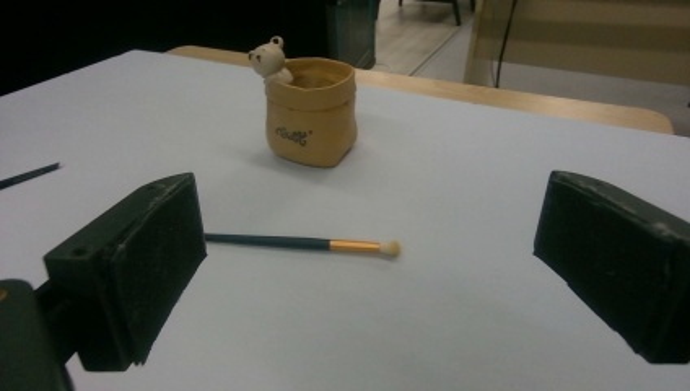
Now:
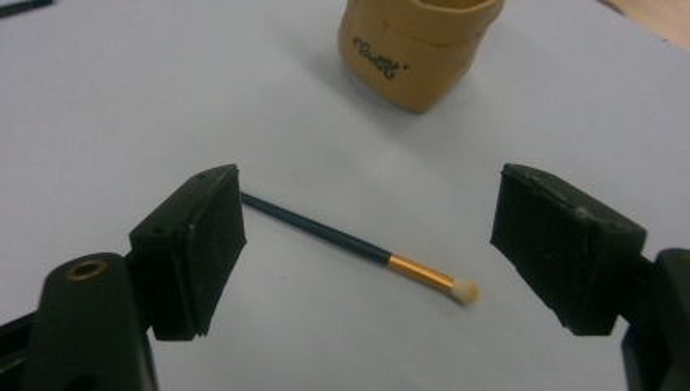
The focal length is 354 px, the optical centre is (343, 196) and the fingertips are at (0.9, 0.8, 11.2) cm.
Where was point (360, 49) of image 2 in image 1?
[281, 134]
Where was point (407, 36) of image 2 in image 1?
[304, 112]
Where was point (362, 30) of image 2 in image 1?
[278, 121]
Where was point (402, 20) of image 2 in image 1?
[298, 102]
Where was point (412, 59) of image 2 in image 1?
[312, 125]
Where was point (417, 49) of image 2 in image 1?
[313, 117]
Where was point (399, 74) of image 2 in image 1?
[308, 139]
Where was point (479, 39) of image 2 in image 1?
[350, 108]
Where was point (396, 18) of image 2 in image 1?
[294, 103]
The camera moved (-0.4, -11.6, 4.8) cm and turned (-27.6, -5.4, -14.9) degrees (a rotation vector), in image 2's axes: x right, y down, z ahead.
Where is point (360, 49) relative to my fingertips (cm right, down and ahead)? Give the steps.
In image 1: (281, 134)
Lens distortion: small
With the camera's turn undone = (281, 134) rotated by (27.6, 5.4, 14.9) degrees = (352, -86)
Parallax in y = -86 - 49 = -135 px
Pixels from centre = -86 - 196 = -282 px
Depth = (focal length * move down - pixels from centre * move ahead) / parallax = (354 * (-11.6) - (-282) * 4.8) / (-135) = (-4106.4 - (-1353.6)) / (-135) = -2752.8 / (-135) = 20.4 cm
Right of the camera = (x - centre x) * depth / focal length = (360 - 343) * 20.4 / 354 = 1.0 cm
Down from the camera = (y - centre y) * depth / focal length = (49 - 196) * 20.4 / 354 = -8.5 cm
From the fingertips = (right, down, depth) - fingertips = (1.0, -8.5, 20.4) - (0.9, 0.8, 11.2) = (0.1, -9.3, 9.2) cm
Between the fingers? no
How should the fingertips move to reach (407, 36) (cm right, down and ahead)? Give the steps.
In image 1: (304, 112)
Lens distortion: small
With the camera's turn undone = (304, 112) rotated by (27.6, 5.4, 14.9) degrees = (388, -114)
Parallax in y = -114 - 36 = -150 px
Pixels from centre = -114 - 196 = -310 px
Depth = (focal length * move down - pixels from centre * move ahead) / parallax = (354 * (-11.6) - (-310) * 4.8) / (-150) = (-4106.4 - (-1488)) / (-150) = -2618.4 / (-150) = 17.5 cm
Right of the camera = (x - centre x) * depth / focal length = (407 - 343) * 17.5 / 354 = 3.2 cm
Down from the camera = (y - centre y) * depth / focal length = (36 - 196) * 17.5 / 354 = -7.9 cm
From the fingertips = (right, down, depth) - fingertips = (3.2, -7.9, 17.5) - (0.9, 0.8, 11.2) = (2.3, -8.7, 6.3) cm
Between the fingers? no
